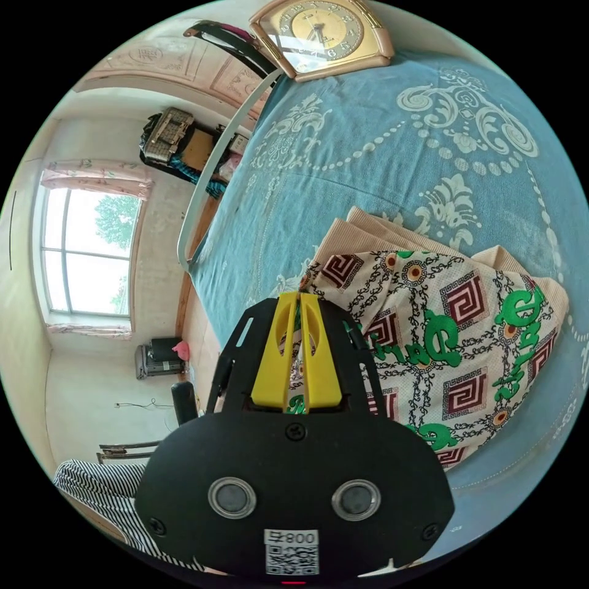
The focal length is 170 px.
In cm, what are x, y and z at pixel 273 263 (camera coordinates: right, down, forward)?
(-4.6, -6.9, 33.7)

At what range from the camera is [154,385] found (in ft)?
8.790

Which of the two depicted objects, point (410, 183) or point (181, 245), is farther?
point (181, 245)

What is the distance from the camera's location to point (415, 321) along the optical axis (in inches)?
6.12

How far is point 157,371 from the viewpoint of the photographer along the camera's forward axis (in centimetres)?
282.0

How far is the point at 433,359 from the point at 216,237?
67.0cm

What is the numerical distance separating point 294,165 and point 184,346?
3.605 metres

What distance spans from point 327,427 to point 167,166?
249.9 centimetres

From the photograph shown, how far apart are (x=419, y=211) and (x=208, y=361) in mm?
2758

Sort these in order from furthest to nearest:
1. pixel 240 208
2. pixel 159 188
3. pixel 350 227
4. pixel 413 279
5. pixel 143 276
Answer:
pixel 143 276 → pixel 159 188 → pixel 240 208 → pixel 350 227 → pixel 413 279

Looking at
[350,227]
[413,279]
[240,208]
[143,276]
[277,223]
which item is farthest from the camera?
[143,276]

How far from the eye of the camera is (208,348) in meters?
2.239

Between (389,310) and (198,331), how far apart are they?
117.88 inches

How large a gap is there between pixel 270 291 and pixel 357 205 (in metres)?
0.219

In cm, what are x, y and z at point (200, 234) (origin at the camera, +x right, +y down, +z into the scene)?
(-161.4, -106.0, 251.8)

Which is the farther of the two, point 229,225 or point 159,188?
point 159,188

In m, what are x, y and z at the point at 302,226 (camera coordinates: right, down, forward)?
(0.010, -0.127, 0.293)

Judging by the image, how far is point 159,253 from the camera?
234.2 centimetres

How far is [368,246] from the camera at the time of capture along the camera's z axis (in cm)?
18.8

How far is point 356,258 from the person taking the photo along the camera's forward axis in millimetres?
193

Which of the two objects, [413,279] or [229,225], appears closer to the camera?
[413,279]

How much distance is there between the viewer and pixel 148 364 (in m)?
2.650

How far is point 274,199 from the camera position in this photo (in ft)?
1.160
